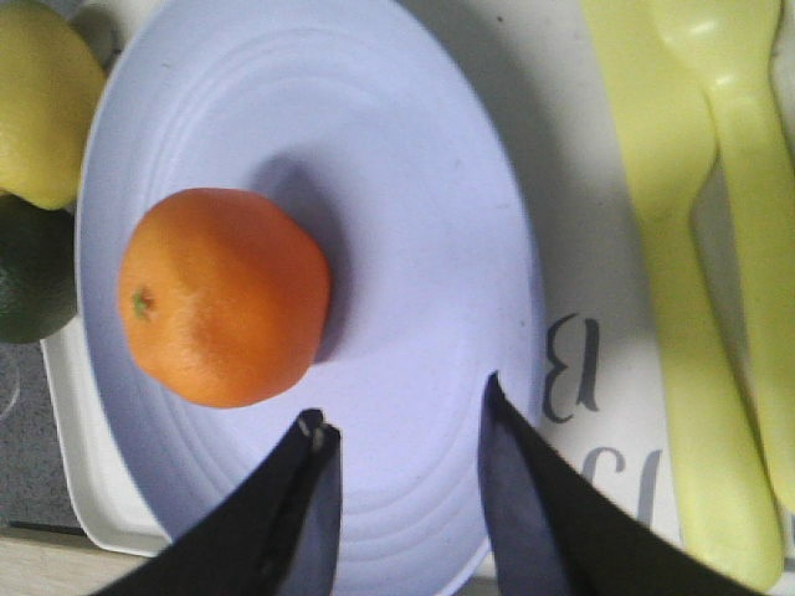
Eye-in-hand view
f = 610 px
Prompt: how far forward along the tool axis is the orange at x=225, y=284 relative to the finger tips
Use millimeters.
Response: 65 mm

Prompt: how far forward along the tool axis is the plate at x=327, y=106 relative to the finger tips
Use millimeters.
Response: 125 mm

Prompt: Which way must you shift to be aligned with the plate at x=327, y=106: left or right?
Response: Left

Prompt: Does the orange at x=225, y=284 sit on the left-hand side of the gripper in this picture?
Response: Yes

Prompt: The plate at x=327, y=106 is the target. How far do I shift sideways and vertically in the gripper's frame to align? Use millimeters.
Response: Left: 27 mm / up: 54 mm

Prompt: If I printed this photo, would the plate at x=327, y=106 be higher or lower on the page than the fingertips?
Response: Higher

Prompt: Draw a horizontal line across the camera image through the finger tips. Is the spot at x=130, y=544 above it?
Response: No

